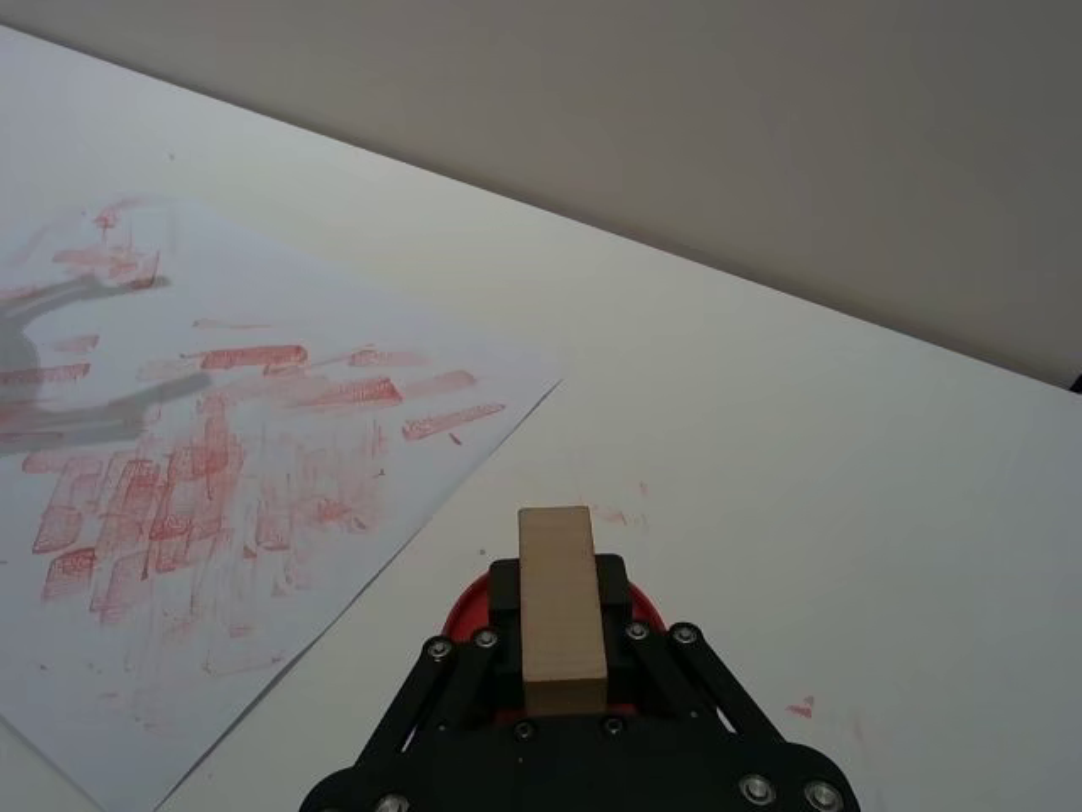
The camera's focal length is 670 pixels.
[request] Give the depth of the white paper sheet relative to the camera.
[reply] 24.0 centimeters.
